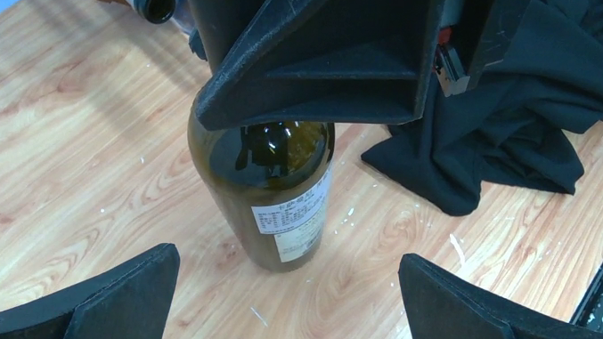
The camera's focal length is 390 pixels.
Input: what's the side-to-side gap from the fingers to the black cloth at (574, 72)
I need it in meters. No need to be exact.
Output: For the black cloth at (574, 72): 0.25 m to the right.
Input: Report the distance the black cloth at (574, 72) lies ahead of the fingertips along the gripper's heading. I need it in meters. No need to be exact.
Output: About 0.24 m along the axis.
Input: Horizontal alignment with the bottle at (262, 163) requires moving which way, left or right?
Output: Left!
